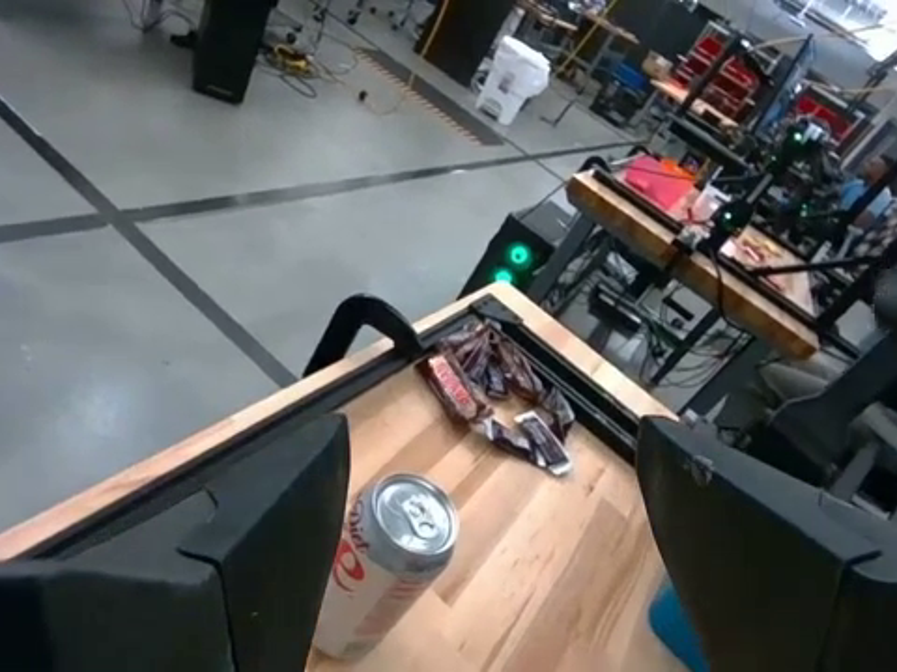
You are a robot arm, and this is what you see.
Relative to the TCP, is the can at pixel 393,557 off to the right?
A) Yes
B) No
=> B) No
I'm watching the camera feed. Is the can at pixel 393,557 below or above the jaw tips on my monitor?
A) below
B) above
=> A) below
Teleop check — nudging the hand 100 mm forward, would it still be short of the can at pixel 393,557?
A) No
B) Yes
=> B) Yes
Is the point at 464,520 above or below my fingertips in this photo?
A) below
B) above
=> A) below
